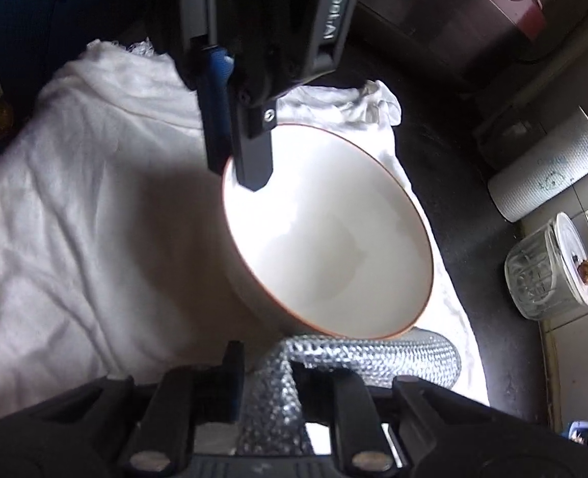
- Quick one: depth of point (x=406, y=66)?
A: 989 millimetres B: 457 millimetres
- B
- Depth estimate for point (x=34, y=363), please.
A: 123 millimetres B: 64 millimetres
- A
- i need the depth for point (x=159, y=82)
A: 231 millimetres B: 1103 millimetres C: 504 millimetres D: 105 millimetres
- A
